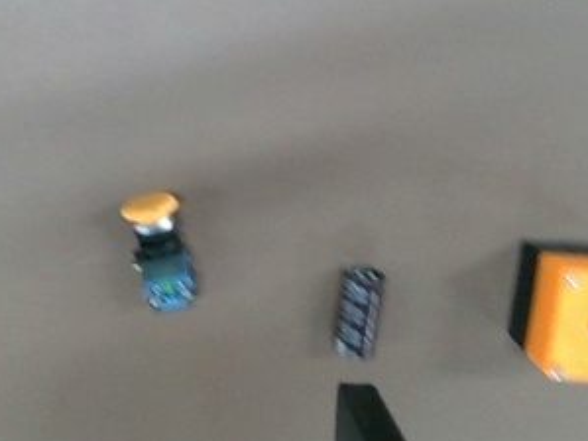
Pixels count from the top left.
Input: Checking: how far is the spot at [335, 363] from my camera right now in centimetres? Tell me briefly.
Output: Around 60.8 cm.
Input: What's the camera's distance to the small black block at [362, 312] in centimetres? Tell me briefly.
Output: Approximately 56.8 cm.
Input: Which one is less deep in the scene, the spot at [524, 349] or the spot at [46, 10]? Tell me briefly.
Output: Going with the spot at [46, 10].
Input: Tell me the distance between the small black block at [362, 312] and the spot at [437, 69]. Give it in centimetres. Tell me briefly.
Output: roughly 17.9 cm
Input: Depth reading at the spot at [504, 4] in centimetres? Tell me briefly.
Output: About 54.2 cm from the camera.
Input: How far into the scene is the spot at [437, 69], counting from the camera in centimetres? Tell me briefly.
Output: Roughly 54.9 cm.
